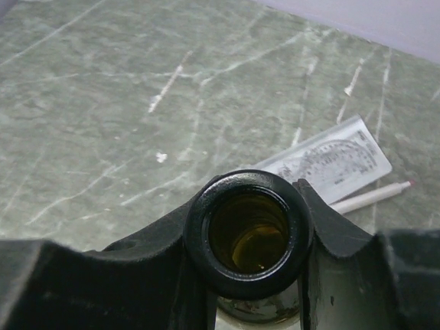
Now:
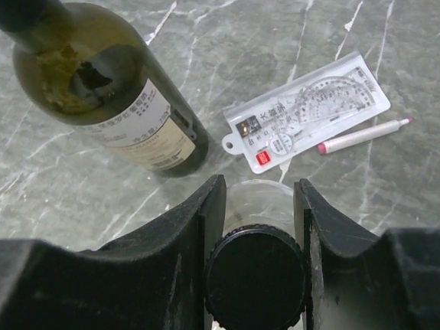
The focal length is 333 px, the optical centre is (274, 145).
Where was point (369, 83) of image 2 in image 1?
[370, 147]
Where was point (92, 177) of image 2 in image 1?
[95, 243]
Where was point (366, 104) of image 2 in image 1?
[368, 167]
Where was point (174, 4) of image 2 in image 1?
[180, 67]
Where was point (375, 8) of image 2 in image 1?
[372, 73]
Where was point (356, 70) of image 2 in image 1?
[358, 133]
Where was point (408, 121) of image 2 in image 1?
[409, 183]
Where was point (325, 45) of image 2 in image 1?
[327, 109]
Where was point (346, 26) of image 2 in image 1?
[346, 90]
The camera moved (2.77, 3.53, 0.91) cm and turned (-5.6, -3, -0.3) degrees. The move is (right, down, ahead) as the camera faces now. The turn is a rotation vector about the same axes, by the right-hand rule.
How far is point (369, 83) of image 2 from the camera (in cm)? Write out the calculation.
Same point in image 1: (370, 147)
Lens distortion: small
Without the rotation = (370, 147) rotated by (5.6, 3, 0.3) degrees = (390, 115)
Disparity in y = 115 - 83 = 32 px
Pixels from centre = 115 - 145 = -30 px
Depth = (focal length · move down - pixels from centre · move ahead) / disparity = (333 · 3.53 - (-30) · 0.91) / 32 = (1175.49 - (-27.3)) / 32 = 1202.79 / 32 = 37.6 cm
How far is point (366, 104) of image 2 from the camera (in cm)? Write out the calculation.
Same point in image 1: (368, 167)
Lens distortion: small
Without the rotation = (368, 167) rotated by (5.6, 3, 0.3) degrees = (387, 135)
Disparity in y = 135 - 104 = 31 px
Pixels from centre = 135 - 145 = -10 px
Depth = (focal length · move down - pixels from centre · move ahead) / disparity = (333 · 3.53 - (-10) · 0.91) / 31 = (1175.49 - (-9.1)) / 31 = 1184.59 / 31 = 38.2 cm
